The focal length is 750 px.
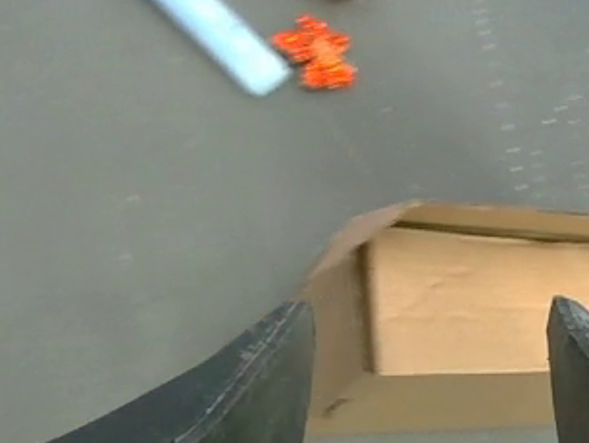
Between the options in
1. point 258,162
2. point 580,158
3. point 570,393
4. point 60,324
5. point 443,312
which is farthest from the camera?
point 580,158

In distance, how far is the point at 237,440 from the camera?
0.320ft

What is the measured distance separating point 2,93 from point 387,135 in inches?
6.95

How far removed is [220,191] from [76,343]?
9.0cm

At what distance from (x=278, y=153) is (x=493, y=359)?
0.17 metres

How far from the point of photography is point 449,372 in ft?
0.75

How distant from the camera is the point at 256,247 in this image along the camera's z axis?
339 millimetres

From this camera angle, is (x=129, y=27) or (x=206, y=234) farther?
(x=129, y=27)

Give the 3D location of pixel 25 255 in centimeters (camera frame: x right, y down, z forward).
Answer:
(-10.3, 1.3, 31.5)

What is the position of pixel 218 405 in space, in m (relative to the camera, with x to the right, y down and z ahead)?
(-0.009, 0.023, 0.095)

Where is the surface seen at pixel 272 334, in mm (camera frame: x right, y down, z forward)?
(-3, 18, 124)

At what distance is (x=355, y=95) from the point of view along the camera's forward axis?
15.51 inches

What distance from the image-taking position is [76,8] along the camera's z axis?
1.240 ft

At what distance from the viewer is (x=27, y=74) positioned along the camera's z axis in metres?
0.35

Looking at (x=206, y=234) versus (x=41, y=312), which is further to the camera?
(x=206, y=234)

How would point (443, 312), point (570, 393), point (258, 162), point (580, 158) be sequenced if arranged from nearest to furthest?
point (570, 393) < point (443, 312) < point (258, 162) < point (580, 158)

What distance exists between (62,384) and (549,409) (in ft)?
0.62

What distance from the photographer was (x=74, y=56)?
14.35 inches

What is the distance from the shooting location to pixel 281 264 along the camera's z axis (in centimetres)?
33.8

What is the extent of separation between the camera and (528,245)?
0.833 feet

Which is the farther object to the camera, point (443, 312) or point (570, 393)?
point (443, 312)

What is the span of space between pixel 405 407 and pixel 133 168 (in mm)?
161

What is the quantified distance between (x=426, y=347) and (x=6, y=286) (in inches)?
6.61
